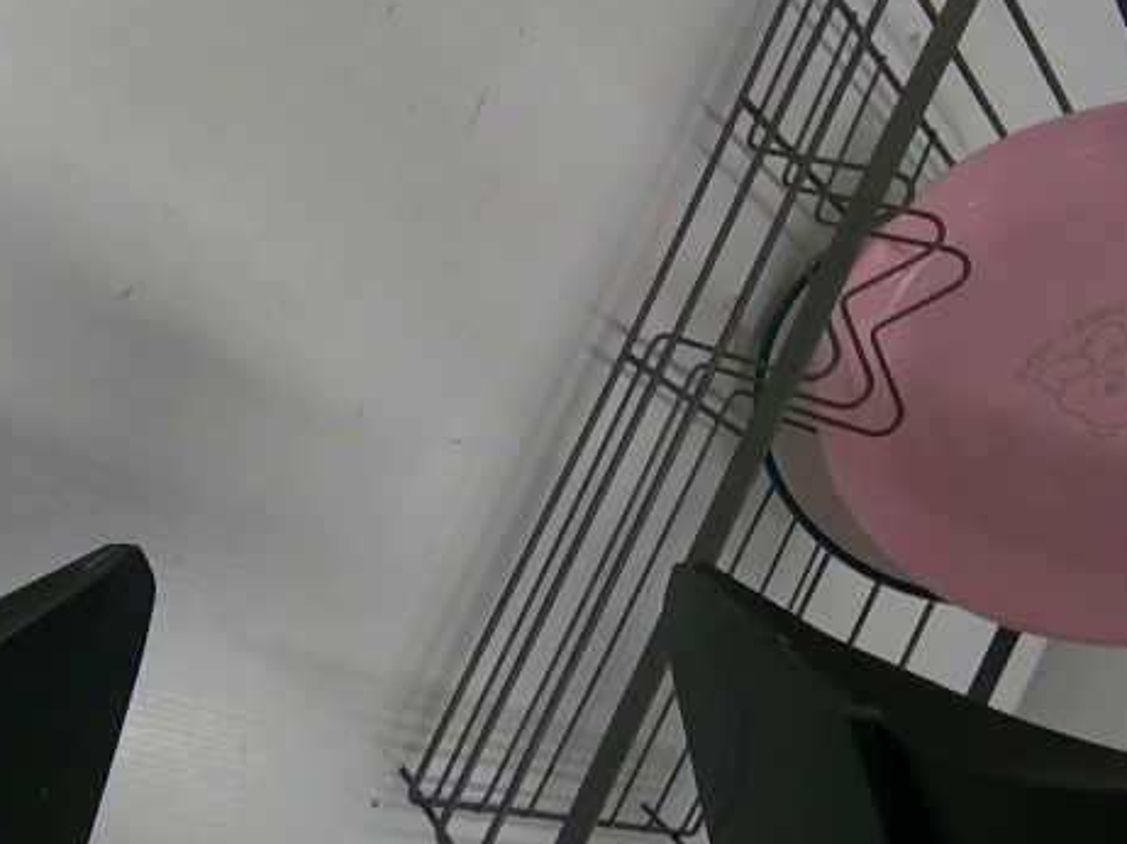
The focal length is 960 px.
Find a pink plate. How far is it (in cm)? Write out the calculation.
Pixel: (1045, 481)
Edges: (1020, 132), (1020, 628)
Apparent size = 628 - 132 = 496 px
True size ~ 19.0 cm
Distance from the camera = focal length * true size / apparent size = 960 * 19.0 / 496 = 36.8 cm
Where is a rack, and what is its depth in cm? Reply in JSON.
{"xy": [552, 786], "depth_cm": 45.0}
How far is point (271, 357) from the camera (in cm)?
30.5
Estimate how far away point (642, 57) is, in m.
0.360
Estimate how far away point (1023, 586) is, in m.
0.356
